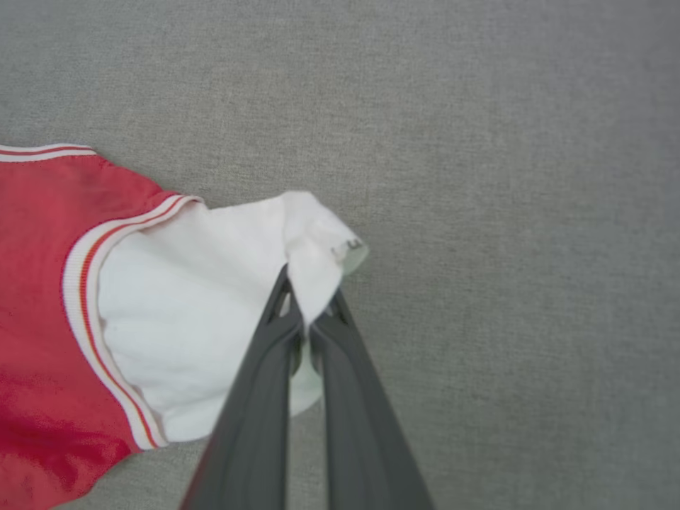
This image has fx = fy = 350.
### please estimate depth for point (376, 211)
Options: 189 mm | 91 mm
189 mm

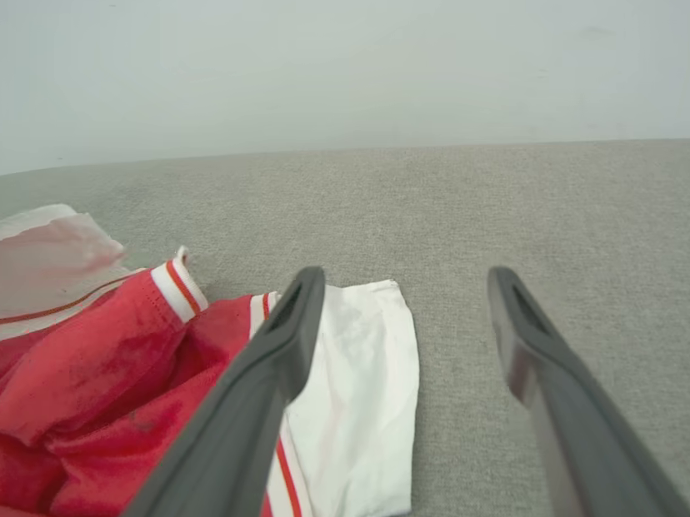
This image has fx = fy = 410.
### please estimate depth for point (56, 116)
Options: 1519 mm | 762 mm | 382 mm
762 mm

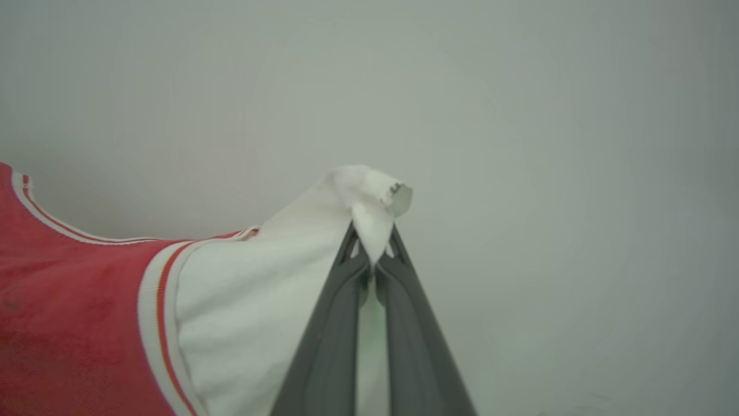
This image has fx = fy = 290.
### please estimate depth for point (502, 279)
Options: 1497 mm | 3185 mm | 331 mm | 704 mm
331 mm

